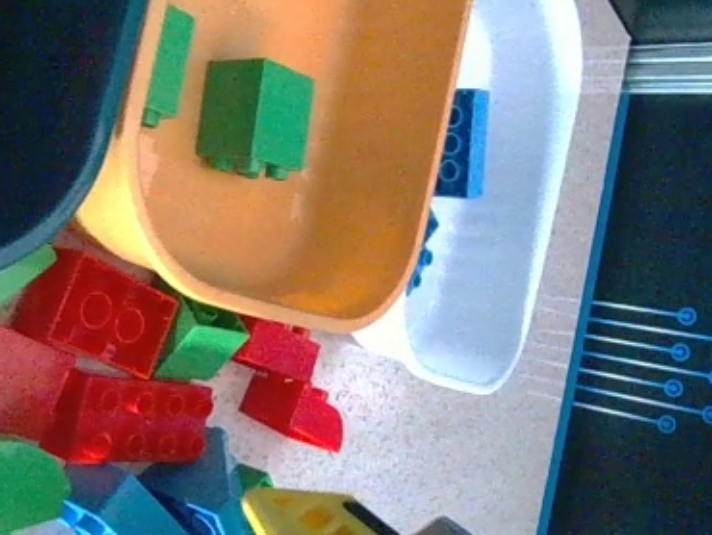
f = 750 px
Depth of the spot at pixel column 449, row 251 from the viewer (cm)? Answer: ~49 centimeters.
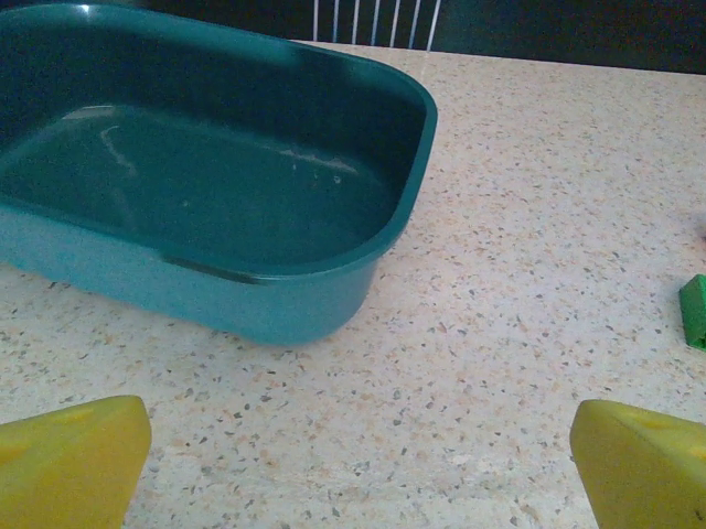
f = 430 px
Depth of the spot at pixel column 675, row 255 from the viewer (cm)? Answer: ~25 centimeters.
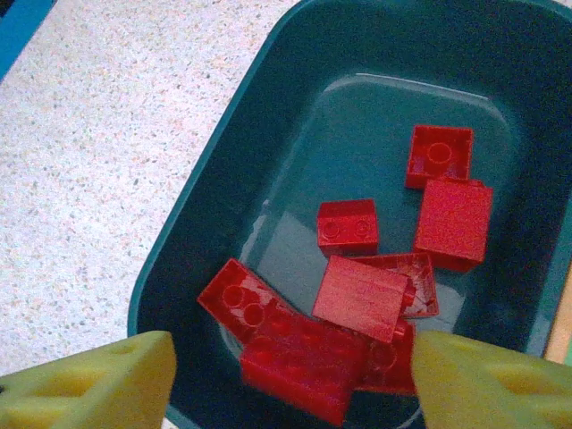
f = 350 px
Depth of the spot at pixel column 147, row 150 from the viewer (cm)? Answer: ~28 centimeters.
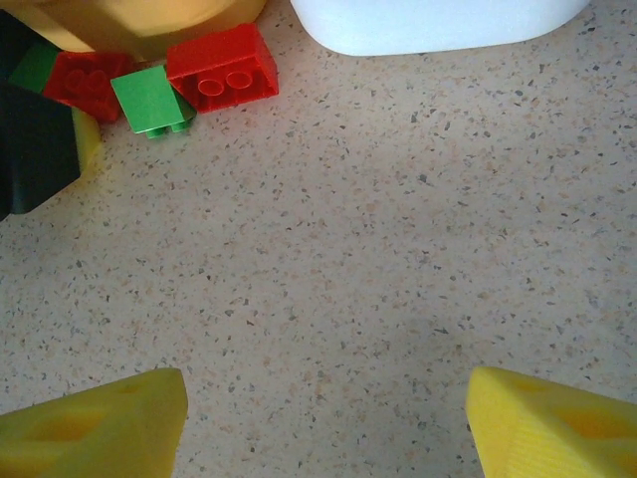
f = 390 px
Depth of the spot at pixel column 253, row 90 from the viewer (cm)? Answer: ~21 centimeters.
